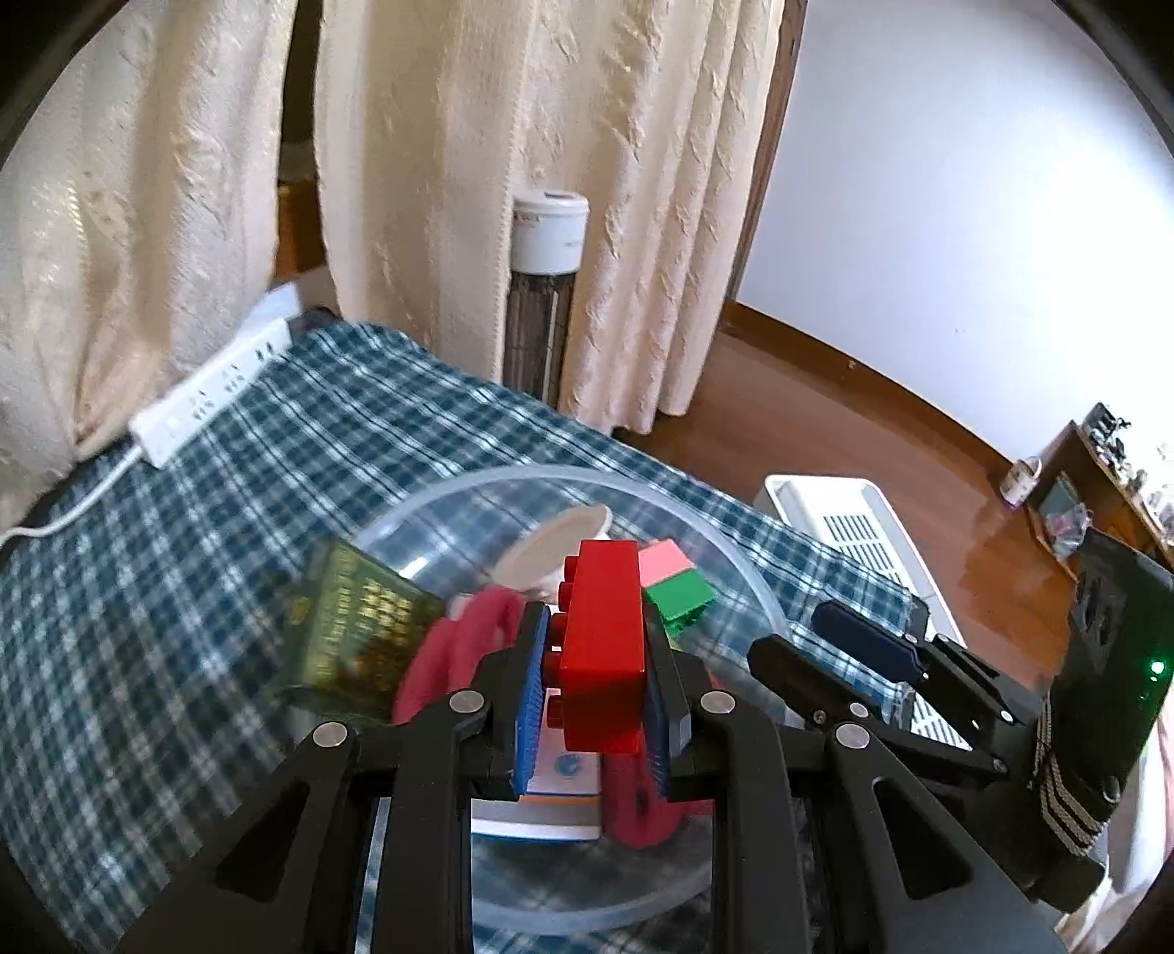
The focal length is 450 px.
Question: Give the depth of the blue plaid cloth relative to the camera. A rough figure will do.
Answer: Depth: 11 in.

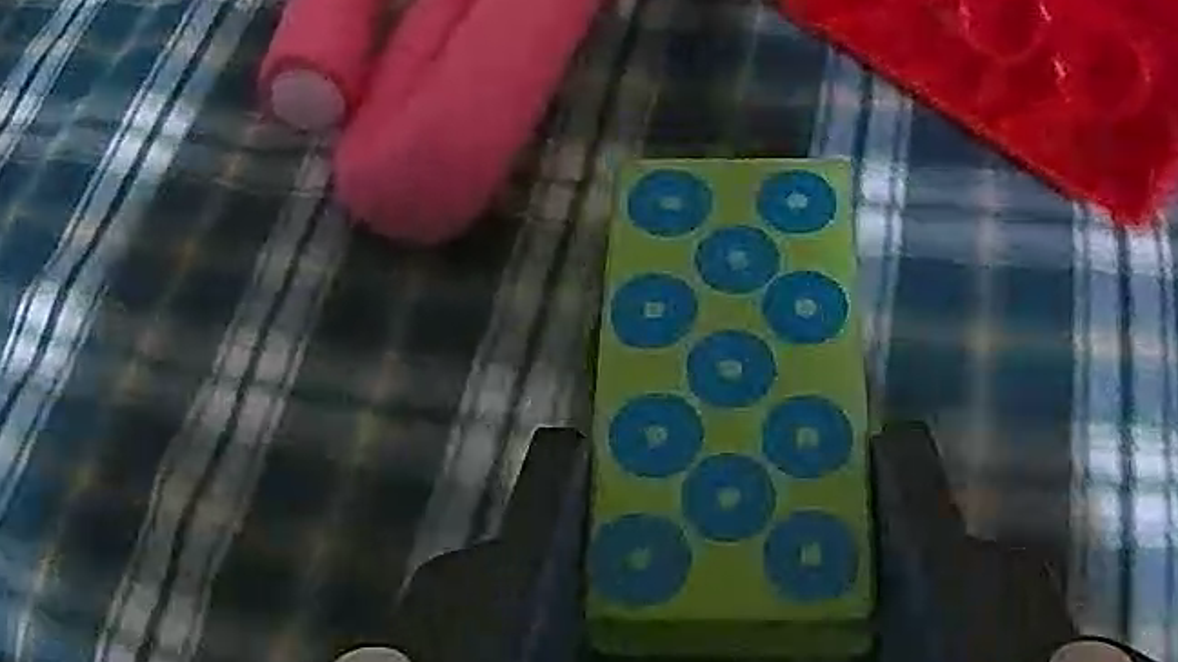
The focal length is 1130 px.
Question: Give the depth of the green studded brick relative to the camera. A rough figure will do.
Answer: Depth: 5 in.

